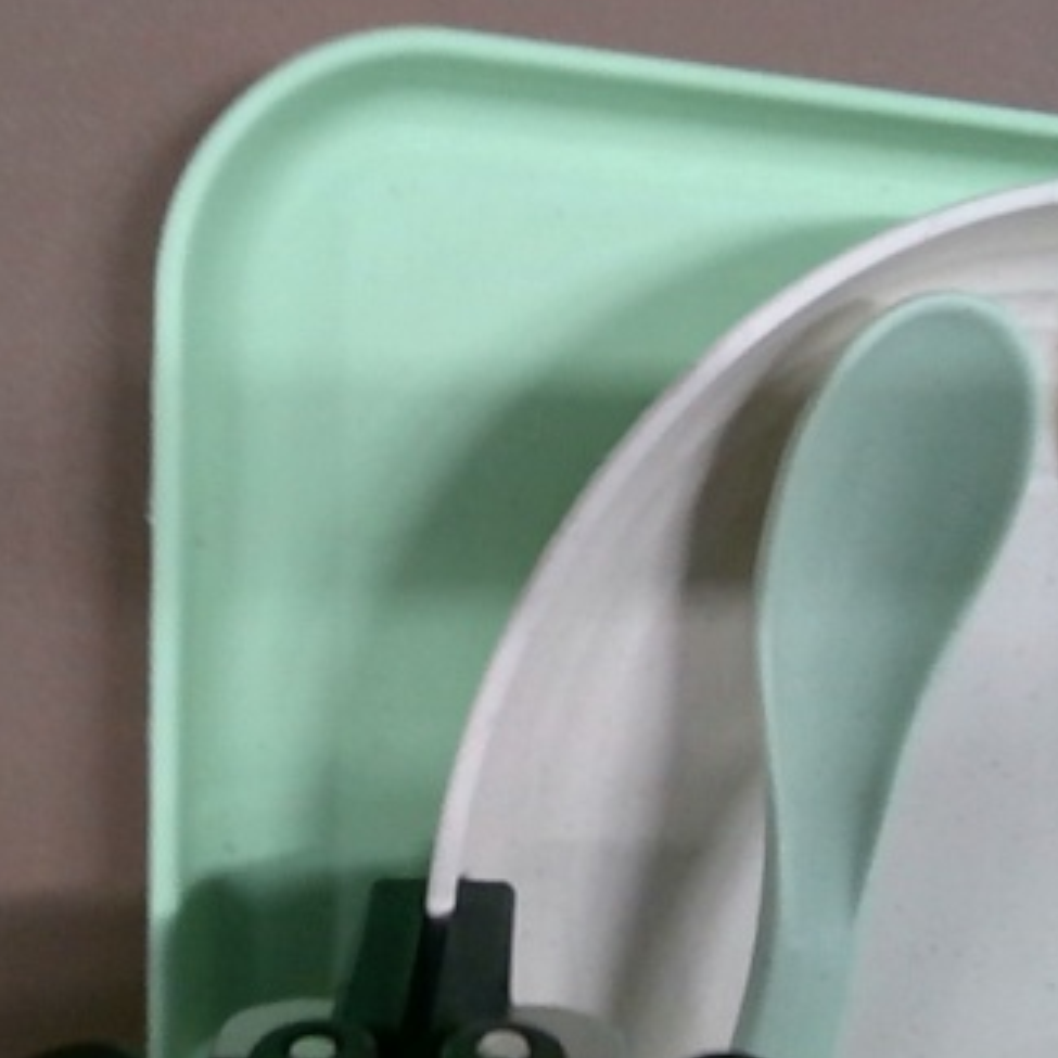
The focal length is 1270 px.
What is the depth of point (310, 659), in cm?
16.1
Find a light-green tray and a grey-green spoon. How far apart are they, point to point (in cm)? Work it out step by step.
Light-green tray: at (454, 245), depth ≈ 16.4 cm
Grey-green spoon: at (893, 499), depth ≈ 16.7 cm
Gap across the image ≈ 6.7 cm
Depth gap = 16.7 - 16.4 = 0.3 cm
Distance = √(gap across the image² + depth gap²) = √(6.7² + 0.3²) = 6.7 cm
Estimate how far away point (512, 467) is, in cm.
16.9
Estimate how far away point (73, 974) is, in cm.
15.7
